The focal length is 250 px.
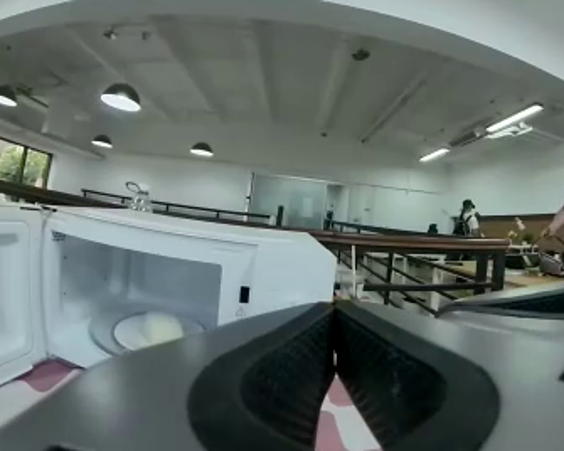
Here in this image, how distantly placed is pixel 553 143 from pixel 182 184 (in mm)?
6673

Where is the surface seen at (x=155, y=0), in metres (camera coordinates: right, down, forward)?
(-0.777, -1.201, 1.049)

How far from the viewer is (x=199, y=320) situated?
0.531 meters

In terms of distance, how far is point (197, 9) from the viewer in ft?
3.620

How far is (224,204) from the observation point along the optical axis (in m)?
4.687

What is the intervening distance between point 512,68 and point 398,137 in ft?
10.845

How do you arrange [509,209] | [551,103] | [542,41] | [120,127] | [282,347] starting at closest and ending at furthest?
[282,347], [542,41], [551,103], [509,209], [120,127]

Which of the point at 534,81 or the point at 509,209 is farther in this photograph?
the point at 509,209

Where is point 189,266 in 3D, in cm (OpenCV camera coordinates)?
(-21.0, 9.6, 58.6)

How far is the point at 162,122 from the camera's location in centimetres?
454.2

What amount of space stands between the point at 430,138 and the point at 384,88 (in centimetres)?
172.7

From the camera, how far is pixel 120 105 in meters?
2.564

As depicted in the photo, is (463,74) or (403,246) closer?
(403,246)

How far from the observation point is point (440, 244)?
1.000m

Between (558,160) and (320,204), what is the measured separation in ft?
14.191

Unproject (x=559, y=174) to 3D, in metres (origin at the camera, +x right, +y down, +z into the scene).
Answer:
(4.452, -0.606, 2.622)

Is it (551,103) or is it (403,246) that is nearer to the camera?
(403,246)

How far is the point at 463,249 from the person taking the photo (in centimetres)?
101.7

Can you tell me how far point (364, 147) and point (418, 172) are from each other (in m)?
1.212

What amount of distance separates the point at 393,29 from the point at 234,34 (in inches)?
91.75

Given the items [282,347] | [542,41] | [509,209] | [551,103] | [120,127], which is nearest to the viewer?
[282,347]

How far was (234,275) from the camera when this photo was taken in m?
0.334

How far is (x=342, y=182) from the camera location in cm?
452.2
